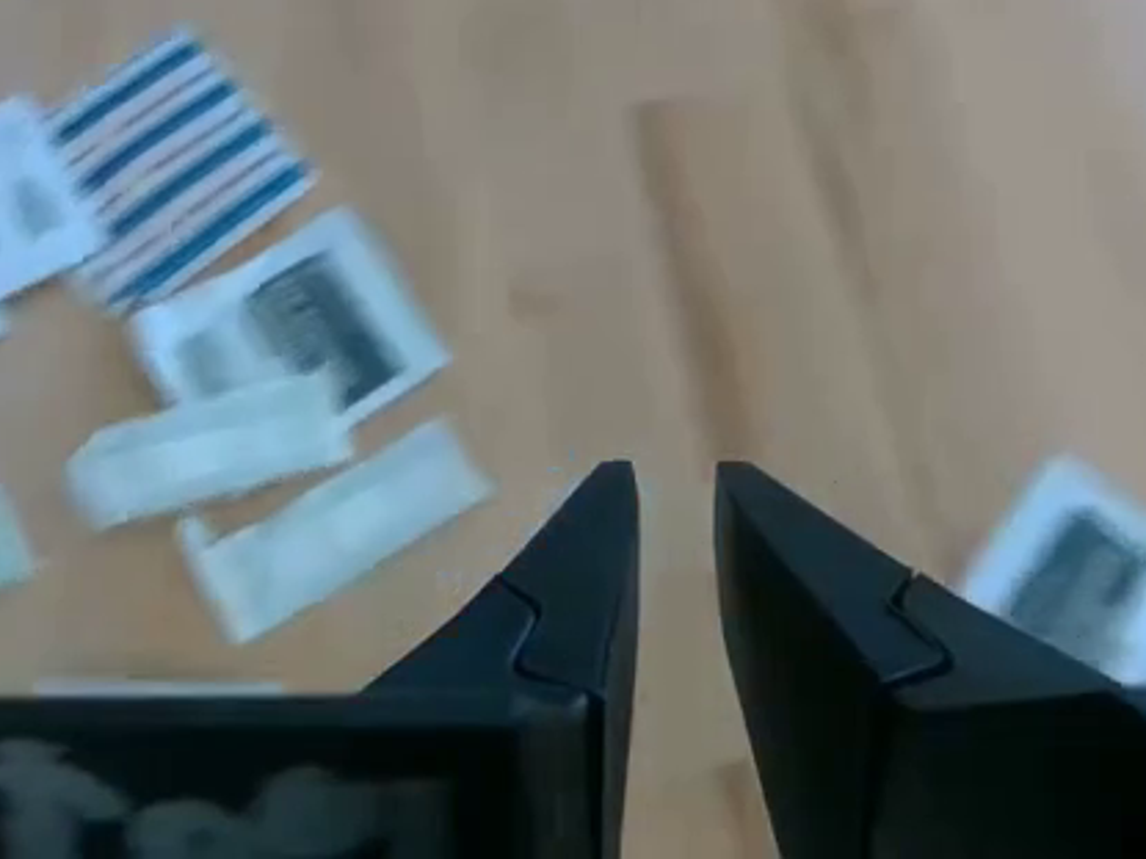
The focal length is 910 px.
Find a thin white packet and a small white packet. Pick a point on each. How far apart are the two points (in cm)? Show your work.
Thin white packet: at (255, 435), depth ≈ 19.9 cm
Small white packet: at (310, 310), depth ≈ 20.8 cm
Offset in the image plane ≈ 2.9 cm
Depth offset = 20.8 - 19.9 = 0.9 cm
Total distance = sqrt(offset in the image plane^2 + depth offset^2) = sqrt(2.9^2 + 0.9^2) = 3.0 cm
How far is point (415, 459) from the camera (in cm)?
19.9
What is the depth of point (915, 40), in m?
0.234
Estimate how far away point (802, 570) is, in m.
0.076
